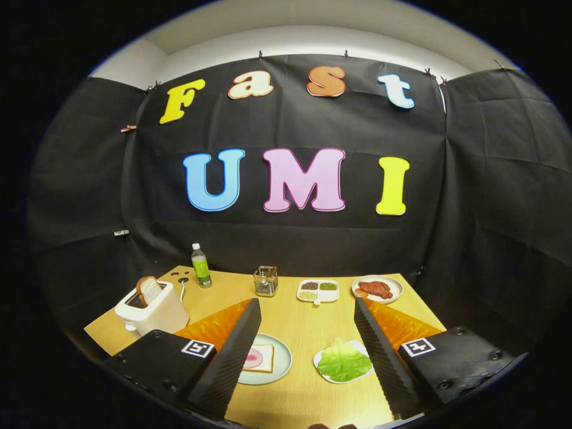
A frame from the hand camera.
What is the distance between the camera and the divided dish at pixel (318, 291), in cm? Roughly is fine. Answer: The distance from the camera to the divided dish at pixel (318, 291) is 68 cm.
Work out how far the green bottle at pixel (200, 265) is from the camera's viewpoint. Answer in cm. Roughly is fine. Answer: The image puts the green bottle at pixel (200, 265) at a depth of 73 cm.
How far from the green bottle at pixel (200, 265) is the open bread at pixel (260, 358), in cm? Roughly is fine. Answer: The green bottle at pixel (200, 265) lies at a distance from the open bread at pixel (260, 358) of about 51 cm.
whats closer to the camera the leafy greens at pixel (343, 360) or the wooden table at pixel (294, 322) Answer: Between the leafy greens at pixel (343, 360) and the wooden table at pixel (294, 322), the one closer to the camera is the leafy greens.
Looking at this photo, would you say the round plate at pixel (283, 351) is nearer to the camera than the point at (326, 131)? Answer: Yes.
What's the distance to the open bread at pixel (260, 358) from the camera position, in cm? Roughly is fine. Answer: The estimated depth of the open bread at pixel (260, 358) from the camera is 33 cm.
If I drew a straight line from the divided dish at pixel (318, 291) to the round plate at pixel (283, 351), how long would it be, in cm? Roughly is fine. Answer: The distance from the divided dish at pixel (318, 291) to the round plate at pixel (283, 351) is 35 cm.
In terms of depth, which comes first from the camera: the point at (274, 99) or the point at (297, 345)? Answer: Comparing the point at (274, 99) and the point at (297, 345), the smaller distance from the camera belongs to the point at (297, 345).
